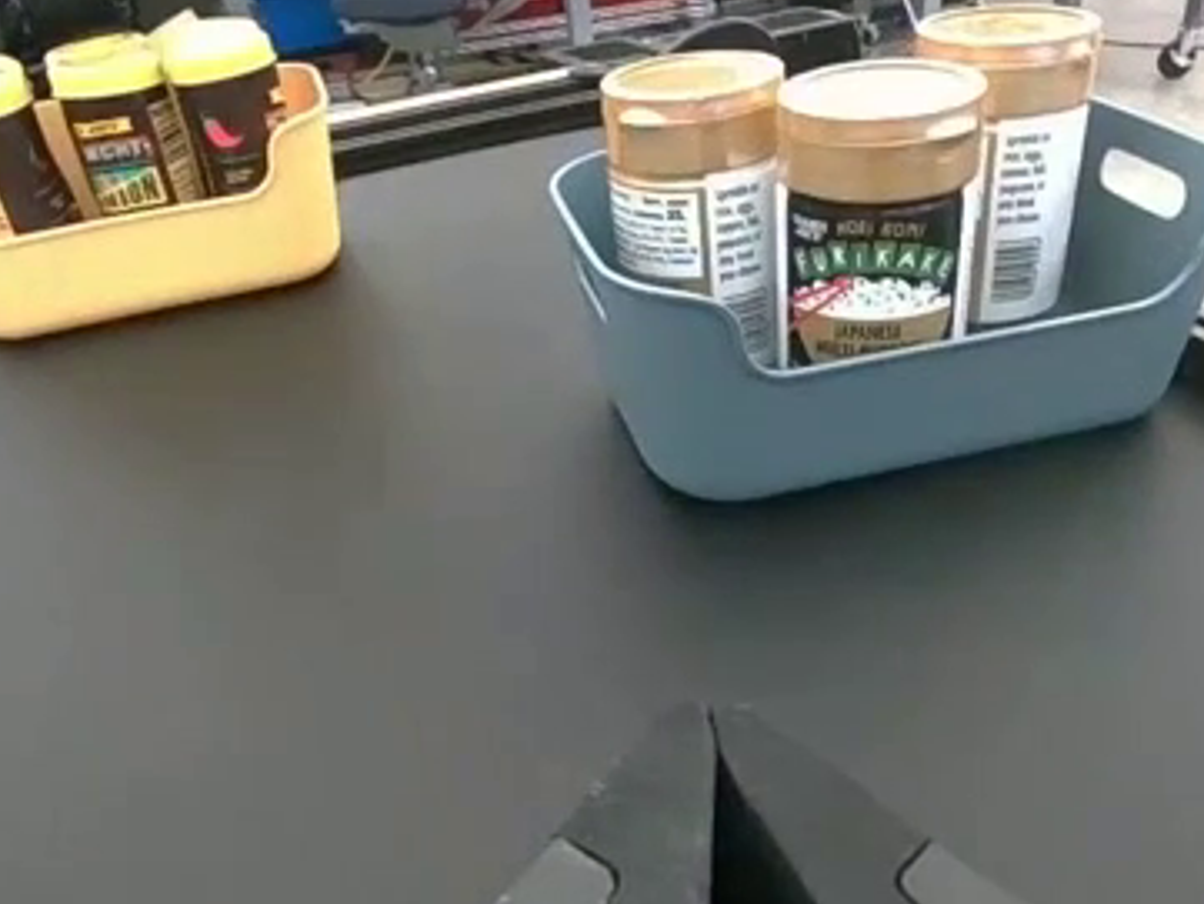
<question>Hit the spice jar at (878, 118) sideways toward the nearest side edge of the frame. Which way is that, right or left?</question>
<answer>Right.</answer>
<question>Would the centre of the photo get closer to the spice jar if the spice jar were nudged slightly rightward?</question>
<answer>No.</answer>
